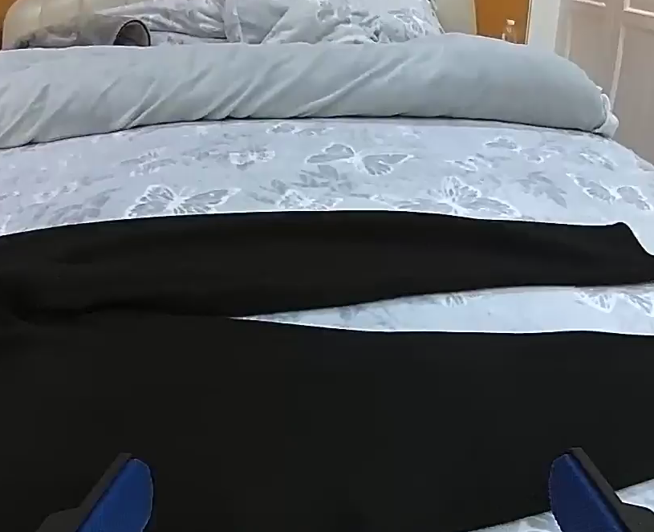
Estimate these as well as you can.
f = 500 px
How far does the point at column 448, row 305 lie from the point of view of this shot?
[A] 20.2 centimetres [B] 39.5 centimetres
[B] 39.5 centimetres
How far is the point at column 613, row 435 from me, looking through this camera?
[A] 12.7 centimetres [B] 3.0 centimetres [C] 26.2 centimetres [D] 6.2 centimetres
[C] 26.2 centimetres
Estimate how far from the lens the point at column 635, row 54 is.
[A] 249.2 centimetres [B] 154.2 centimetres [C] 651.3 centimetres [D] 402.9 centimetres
[B] 154.2 centimetres
